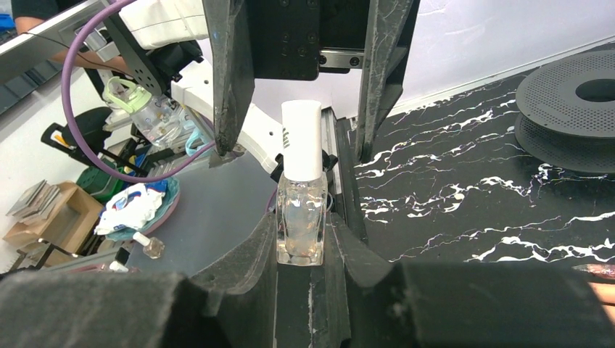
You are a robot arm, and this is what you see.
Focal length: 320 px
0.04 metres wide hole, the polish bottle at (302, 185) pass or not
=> Yes
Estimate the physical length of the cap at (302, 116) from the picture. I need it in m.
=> My estimate is 0.031 metres.
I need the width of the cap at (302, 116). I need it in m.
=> Close to 0.015 metres.
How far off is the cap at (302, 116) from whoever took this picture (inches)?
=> 4.6 inches or so.
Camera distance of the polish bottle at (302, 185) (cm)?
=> It's roughly 12.4 centimetres from the lens.
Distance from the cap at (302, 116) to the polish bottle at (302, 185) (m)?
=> It's about 0.027 metres.
